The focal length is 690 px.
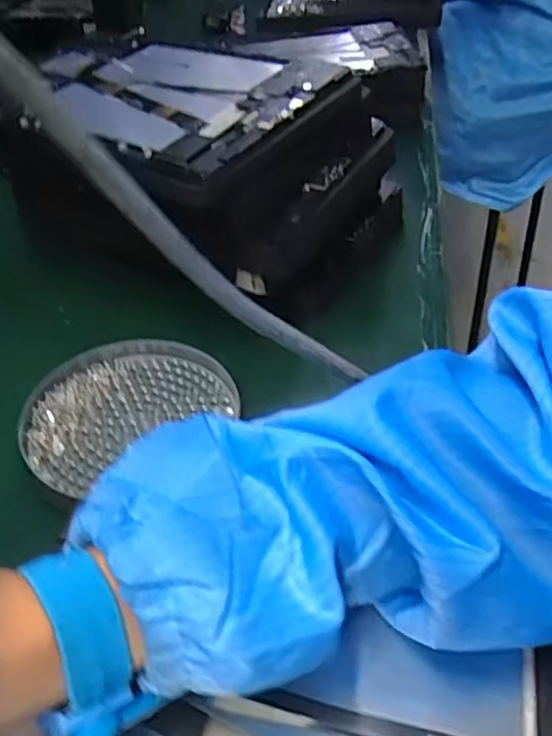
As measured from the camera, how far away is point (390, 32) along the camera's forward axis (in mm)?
691

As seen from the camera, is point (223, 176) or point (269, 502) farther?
point (223, 176)

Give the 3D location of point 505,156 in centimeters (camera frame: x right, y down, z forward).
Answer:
(38.7, -35.6, 116.0)

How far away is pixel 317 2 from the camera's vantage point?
968mm

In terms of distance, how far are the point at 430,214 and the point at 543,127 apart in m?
0.725

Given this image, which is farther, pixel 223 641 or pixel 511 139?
pixel 511 139

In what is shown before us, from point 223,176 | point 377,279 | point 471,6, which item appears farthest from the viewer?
point 471,6

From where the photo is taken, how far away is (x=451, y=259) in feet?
4.718

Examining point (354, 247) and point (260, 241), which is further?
point (354, 247)

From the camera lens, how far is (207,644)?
19.8 centimetres

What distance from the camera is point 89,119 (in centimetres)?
45.3

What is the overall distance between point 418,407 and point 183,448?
0.086 m

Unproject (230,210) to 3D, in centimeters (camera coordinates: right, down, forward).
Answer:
(-2.5, -8.7, 37.5)

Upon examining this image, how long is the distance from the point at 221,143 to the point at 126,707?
284mm

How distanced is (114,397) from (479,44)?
0.935m

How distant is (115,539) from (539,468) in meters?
0.149

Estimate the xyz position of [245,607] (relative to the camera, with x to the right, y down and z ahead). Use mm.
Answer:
(-9, 71, 204)

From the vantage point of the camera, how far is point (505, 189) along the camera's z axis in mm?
1199

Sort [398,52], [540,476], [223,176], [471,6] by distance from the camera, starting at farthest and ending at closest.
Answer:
[471,6] → [398,52] → [223,176] → [540,476]

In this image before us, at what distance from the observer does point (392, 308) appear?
0.461m

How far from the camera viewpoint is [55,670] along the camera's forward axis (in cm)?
19.3

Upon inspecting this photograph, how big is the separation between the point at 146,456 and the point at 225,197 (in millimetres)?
172

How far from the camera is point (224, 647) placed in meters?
0.198
